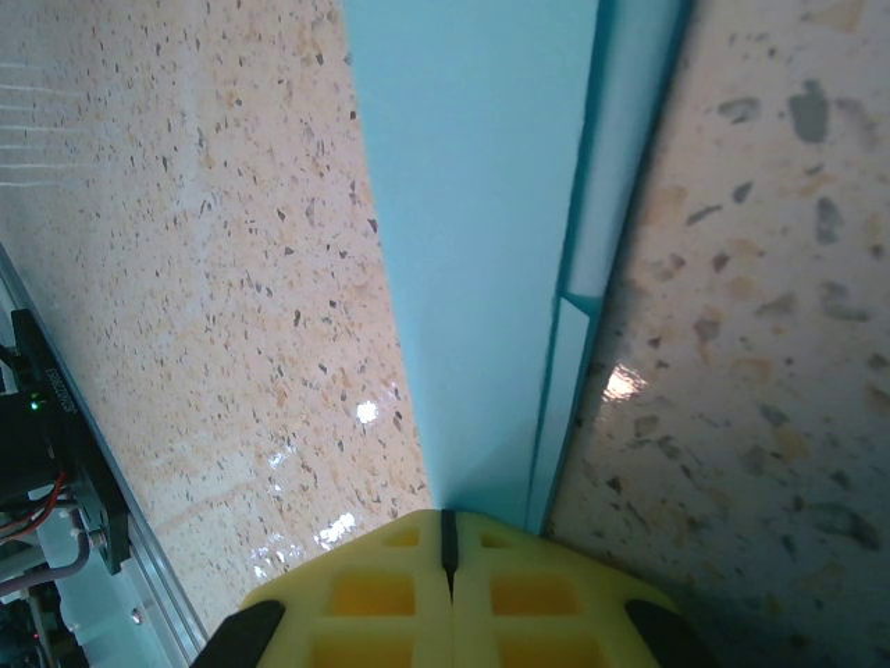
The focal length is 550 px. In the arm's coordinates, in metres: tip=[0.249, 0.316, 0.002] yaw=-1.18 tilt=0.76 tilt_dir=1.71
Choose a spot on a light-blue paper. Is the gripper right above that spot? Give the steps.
Light-blue paper: at (508, 110)
Going straight down, the gripper lands at: (462, 537)
Error right in the picture ≈ 0.011 m
Error up in the picture ≈ 0.068 m
Picture right, in the arm's axes = (cos(yaw), sin(yaw)) = (cos(-1.18), sin(-1.18)) = (0.381, -0.925)
Picture up, in the arm's axes = (-sin(yaw), cos(yaw)) = (0.925, 0.381)
Move = error right * picture right + error up * picture up = 0.011 * (0.381, -0.925) + 0.068 * (0.925, 0.381) = (0.067, 0.016) m
Goal = tip + move = (0.249, 0.316) + (0.067, 0.016) = (0.316, 0.332) m
Length of the move = sqrt(0.067^2 + 0.016^2) = 0.069 m
Lined up (within 0.02 m)? 0.069 >= 0.02, so no
